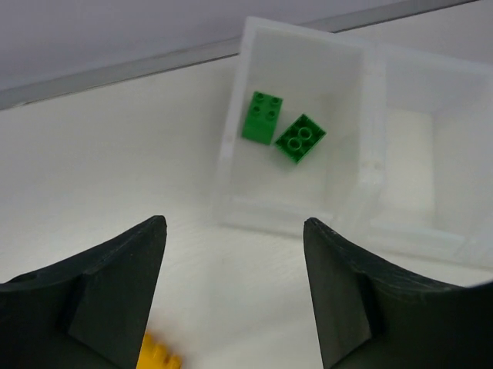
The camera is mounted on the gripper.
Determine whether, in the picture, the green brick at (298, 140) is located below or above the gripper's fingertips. In the picture, the green brick at (298, 140) is above the gripper's fingertips.
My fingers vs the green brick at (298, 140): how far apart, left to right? In the left-right direction, the green brick at (298, 140) is displaced from the claw by 5.7 cm to the right.
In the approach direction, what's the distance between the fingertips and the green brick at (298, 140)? Depth-wise, along the approach, the green brick at (298, 140) lies in front of the fingers by 13.6 cm.
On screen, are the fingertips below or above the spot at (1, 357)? In the photo, the fingertips are above the spot at (1, 357).
